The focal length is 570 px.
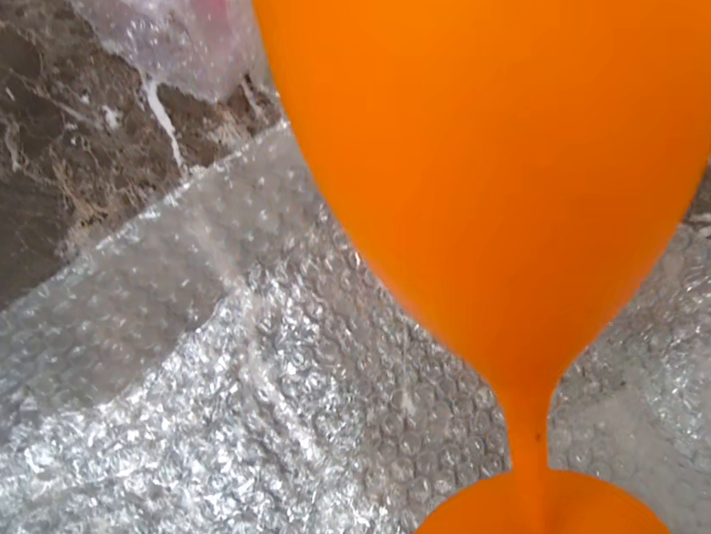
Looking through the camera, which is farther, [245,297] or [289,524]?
[245,297]

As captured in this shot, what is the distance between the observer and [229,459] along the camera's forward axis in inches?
9.74

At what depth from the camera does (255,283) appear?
27.6 centimetres

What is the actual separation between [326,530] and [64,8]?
11.16 inches

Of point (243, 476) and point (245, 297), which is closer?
point (243, 476)

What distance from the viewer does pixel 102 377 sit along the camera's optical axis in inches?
9.93

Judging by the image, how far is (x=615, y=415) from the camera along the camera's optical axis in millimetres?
239

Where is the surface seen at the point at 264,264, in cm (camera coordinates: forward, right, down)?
(27.9, -3.9, 0.0)

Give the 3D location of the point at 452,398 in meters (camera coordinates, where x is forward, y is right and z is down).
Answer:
(0.251, 0.044, 0.055)

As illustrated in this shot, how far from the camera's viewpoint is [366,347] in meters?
0.262

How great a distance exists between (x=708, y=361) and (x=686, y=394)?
2.1 cm

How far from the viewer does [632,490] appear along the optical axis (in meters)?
0.224

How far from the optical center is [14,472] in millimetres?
248

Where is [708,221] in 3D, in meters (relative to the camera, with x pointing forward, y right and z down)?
(0.278, 0.188, -0.023)

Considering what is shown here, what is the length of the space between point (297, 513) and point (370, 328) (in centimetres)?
7.8

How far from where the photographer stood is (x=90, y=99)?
0.321 meters

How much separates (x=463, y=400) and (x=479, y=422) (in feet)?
0.037

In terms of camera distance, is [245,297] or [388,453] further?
[245,297]

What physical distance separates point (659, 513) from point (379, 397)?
0.128m

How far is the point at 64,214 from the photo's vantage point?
0.972 feet

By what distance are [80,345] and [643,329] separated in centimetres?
24.0
